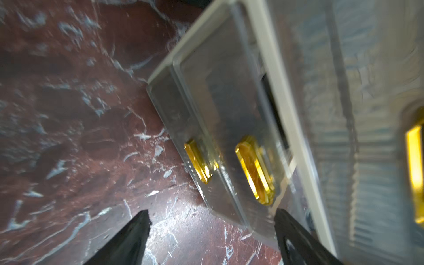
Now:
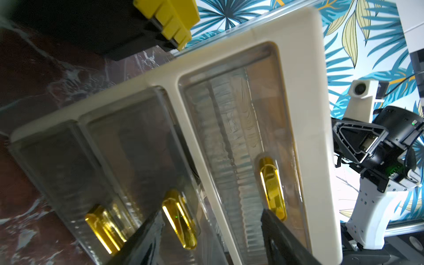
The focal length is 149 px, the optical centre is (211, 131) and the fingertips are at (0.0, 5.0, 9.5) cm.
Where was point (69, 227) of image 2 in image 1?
[179, 152]
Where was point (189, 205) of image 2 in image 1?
[268, 159]
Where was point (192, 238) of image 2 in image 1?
[266, 193]
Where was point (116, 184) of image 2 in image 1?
[202, 124]
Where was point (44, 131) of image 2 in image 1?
[159, 75]
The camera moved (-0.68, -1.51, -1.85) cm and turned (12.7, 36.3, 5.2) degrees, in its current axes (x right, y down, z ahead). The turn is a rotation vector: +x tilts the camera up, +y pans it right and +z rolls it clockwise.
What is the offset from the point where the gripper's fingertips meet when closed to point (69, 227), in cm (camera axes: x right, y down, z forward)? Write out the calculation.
Match in image 1: (179, 152)
Lens distortion: small
Without the rotation = (179, 152) rotated by (-12.7, -36.3, -5.2) degrees = (39, 219)
Shift in x = 39 - 69 = -30 px
Pixels from centre = 39 - 211 = -172 px
Depth = (focal length × move right - pixels from centre × move ahead) / shift = (149 × (-0.68) - (-172) × (-1.85)) / (-30) = (-101.32 - 318.2) / (-30) = -419.52 / (-30) = 14.0 cm
Right of the camera ≈ -13.5 cm
Down from the camera ≈ 8.5 cm
From the fingertips = (right, down, depth) - fingertips = (-13.5, 8.5, 14.0) - (0.0, 5.0, 9.5) = (-13.5, 3.5, 4.5) cm
If I closed now, would that point be between the fingertips? no
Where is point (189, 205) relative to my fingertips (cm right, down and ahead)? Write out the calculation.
Match in image 1: (268, 159)
Lens distortion: small
Without the rotation = (268, 159) rotated by (-12.7, -36.3, -5.2) degrees = (174, 193)
Shift in x = 174 - 189 = -15 px
Pixels from centre = 174 - 211 = -37 px
Depth = (focal length × move right - pixels from centre × move ahead) / shift = (149 × (-0.68) - (-37) × (-1.85)) / (-15) = (-101.32 - 68.45) / (-15) = -169.77 / (-15) = 11.3 cm
Right of the camera ≈ -1.7 cm
Down from the camera ≈ 5.2 cm
From the fingertips = (right, down, depth) - fingertips = (-1.7, 5.2, 11.3) - (0.0, 5.0, 9.5) = (-1.7, 0.2, 1.8) cm
If I closed now, would that point be between the fingertips? maybe
